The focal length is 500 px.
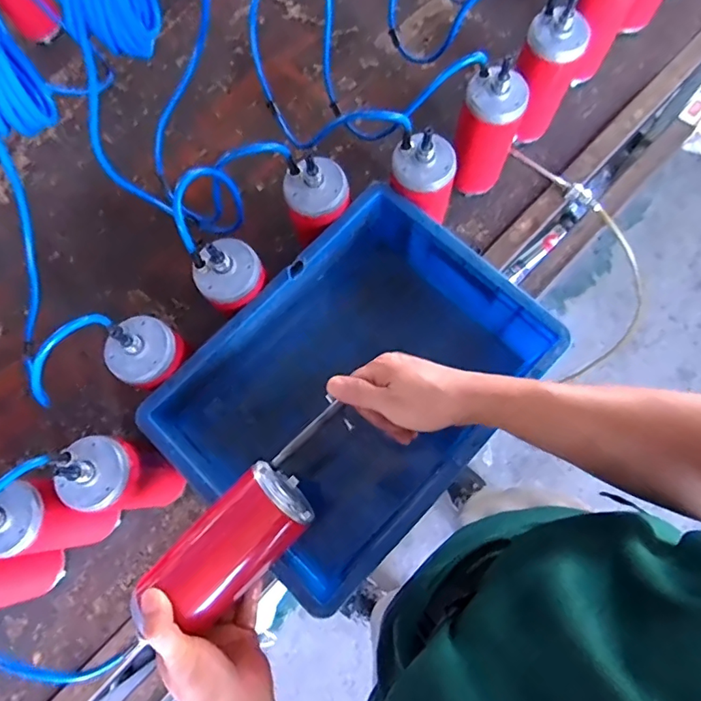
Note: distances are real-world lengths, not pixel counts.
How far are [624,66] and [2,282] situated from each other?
104.7 cm

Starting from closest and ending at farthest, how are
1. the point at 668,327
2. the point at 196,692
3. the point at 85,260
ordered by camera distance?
the point at 196,692, the point at 85,260, the point at 668,327

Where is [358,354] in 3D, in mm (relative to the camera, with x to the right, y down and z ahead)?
(10, 5, 680)

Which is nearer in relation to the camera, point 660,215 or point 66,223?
point 66,223

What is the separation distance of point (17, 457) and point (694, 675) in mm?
762

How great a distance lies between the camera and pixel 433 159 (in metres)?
0.575

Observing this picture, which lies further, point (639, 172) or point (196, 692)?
point (639, 172)

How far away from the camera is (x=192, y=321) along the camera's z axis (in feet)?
2.386

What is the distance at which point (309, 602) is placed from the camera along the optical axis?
0.486 metres

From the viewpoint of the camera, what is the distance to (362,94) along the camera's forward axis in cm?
80.9

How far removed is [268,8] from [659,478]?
3.024ft

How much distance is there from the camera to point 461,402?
445 millimetres

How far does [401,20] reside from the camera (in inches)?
33.49

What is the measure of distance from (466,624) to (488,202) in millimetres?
585

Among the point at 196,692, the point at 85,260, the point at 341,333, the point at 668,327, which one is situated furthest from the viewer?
the point at 668,327

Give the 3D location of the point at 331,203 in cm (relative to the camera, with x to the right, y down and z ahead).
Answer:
(-2.2, -17.0, 57.5)

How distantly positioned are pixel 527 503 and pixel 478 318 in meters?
0.244

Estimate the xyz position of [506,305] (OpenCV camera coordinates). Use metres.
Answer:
(0.183, -0.052, 0.582)

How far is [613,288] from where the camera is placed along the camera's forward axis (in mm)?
1495

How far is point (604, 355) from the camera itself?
1489mm

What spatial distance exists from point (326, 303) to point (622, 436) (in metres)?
0.392

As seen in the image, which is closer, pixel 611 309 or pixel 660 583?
pixel 660 583

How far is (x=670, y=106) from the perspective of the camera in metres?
1.391
